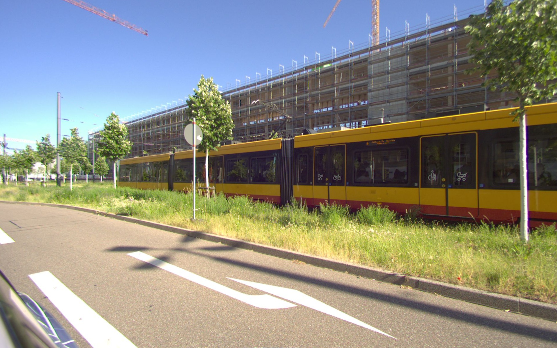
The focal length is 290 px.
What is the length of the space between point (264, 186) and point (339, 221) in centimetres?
608

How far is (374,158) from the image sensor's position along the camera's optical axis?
10.9 m

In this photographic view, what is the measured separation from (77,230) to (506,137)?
1200 cm

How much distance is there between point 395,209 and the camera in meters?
9.54

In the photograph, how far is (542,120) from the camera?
23.4 feet

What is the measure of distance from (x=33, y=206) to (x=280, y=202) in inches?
513

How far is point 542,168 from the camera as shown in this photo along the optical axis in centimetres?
709

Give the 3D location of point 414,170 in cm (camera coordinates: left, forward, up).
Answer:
(-474, 980, 7)

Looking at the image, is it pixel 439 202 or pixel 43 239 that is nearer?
pixel 43 239

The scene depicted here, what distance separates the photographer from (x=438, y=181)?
9006 millimetres

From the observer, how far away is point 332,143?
37.2 ft

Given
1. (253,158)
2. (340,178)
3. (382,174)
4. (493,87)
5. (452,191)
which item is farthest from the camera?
(253,158)

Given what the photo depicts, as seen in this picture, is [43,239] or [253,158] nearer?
[43,239]

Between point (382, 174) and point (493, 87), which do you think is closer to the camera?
point (493, 87)

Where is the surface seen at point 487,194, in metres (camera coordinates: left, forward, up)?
(-5.76, 7.83, -0.56)

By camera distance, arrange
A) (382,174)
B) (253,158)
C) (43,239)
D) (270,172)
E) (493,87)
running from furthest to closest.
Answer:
(253,158)
(270,172)
(382,174)
(43,239)
(493,87)

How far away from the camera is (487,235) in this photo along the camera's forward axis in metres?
7.46

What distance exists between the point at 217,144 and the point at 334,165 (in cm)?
506

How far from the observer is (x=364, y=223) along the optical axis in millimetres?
9467

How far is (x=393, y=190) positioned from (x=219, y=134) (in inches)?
273

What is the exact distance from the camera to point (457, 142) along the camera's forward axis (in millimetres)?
8301

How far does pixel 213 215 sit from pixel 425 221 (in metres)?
6.55

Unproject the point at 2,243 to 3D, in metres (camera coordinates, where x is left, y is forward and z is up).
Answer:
(6.30, 6.70, -1.58)
